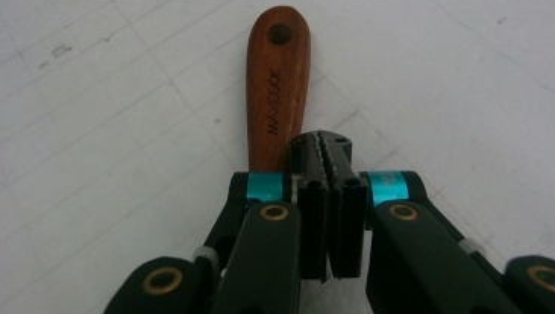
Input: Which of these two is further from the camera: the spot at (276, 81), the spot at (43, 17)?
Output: spot at (43, 17)
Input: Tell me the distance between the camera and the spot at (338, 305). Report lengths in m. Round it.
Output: 0.09
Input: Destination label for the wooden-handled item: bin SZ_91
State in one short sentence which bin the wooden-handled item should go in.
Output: The wooden-handled item should go in bin SZ_91.
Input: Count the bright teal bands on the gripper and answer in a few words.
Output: Two teal bands
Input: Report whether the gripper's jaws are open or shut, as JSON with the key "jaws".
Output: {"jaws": "shut"}
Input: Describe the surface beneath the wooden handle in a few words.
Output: White surface with faint lines
